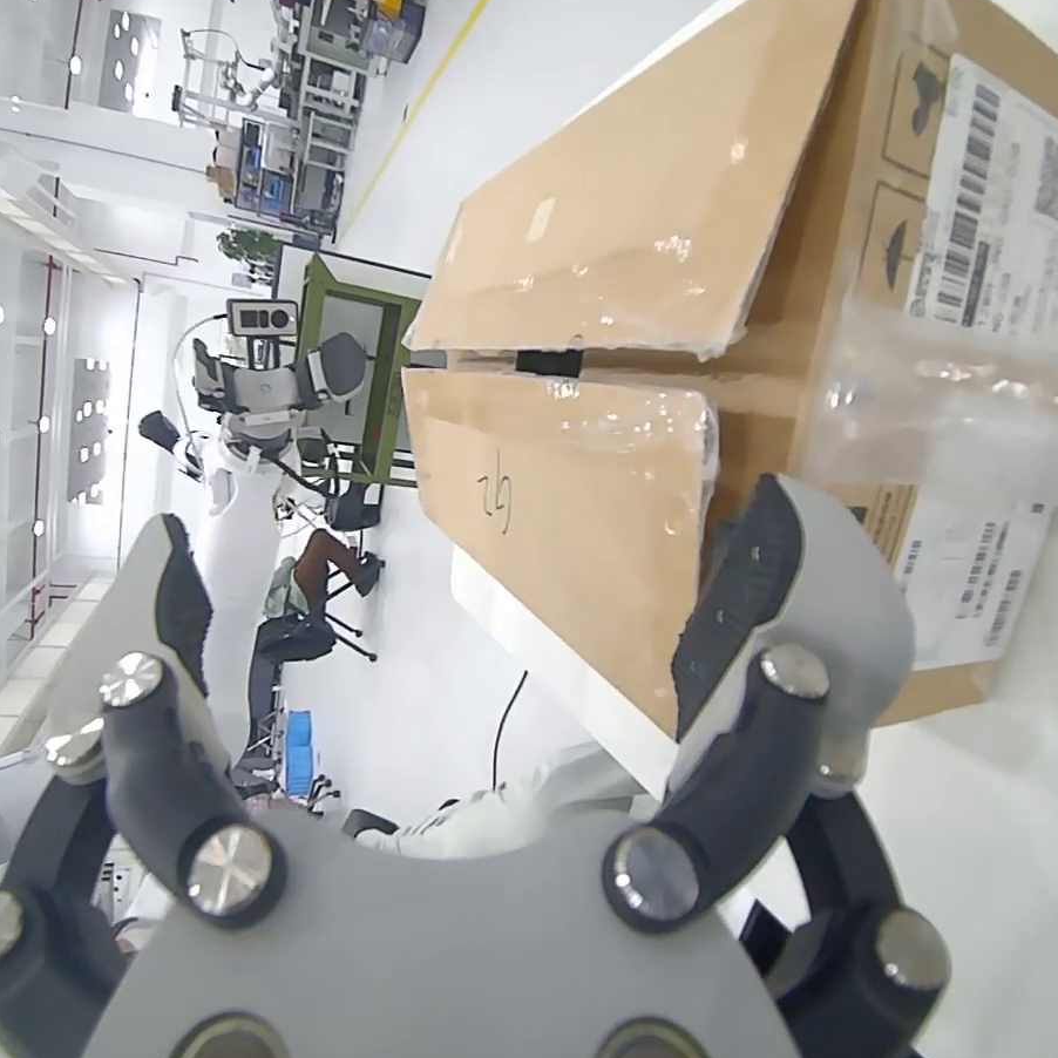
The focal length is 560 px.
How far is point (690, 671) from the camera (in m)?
0.091
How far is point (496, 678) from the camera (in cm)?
207.9
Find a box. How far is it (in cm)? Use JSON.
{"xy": [791, 249], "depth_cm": 15.0}
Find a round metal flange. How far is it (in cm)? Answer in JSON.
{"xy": [134, 678], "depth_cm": 7.7}
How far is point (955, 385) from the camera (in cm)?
15.7
